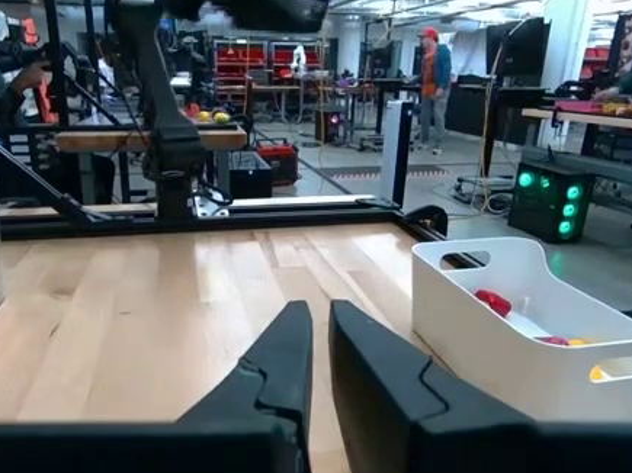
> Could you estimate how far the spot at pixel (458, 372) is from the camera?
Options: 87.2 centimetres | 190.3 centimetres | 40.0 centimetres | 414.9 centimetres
40.0 centimetres
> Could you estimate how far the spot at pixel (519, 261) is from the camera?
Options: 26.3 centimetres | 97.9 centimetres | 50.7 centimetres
50.7 centimetres
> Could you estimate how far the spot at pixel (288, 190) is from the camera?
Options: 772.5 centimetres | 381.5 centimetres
381.5 centimetres
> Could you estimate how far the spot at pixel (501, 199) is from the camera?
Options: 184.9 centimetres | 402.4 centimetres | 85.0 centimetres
402.4 centimetres
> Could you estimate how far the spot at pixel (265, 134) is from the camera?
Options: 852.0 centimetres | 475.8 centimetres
475.8 centimetres
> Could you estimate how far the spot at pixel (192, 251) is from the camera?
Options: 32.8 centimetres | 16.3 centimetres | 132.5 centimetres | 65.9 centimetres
65.9 centimetres
